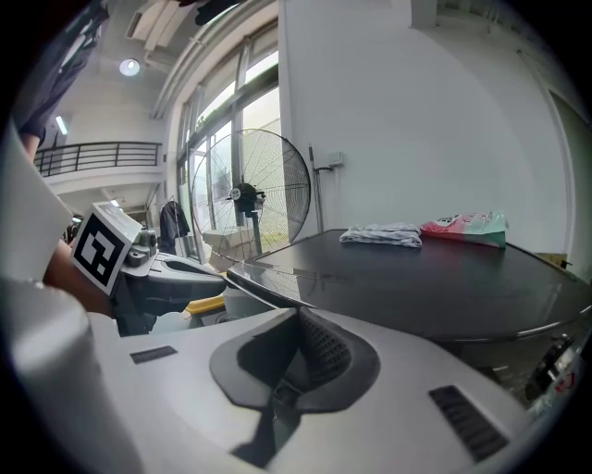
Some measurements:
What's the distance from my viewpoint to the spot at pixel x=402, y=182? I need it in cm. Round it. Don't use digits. Sixty-three centimetres.
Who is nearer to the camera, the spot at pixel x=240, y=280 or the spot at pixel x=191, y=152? The spot at pixel x=240, y=280.
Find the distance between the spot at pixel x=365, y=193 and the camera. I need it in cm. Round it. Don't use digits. Seventy-three centimetres.
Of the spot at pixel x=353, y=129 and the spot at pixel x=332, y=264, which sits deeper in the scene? The spot at pixel x=353, y=129.
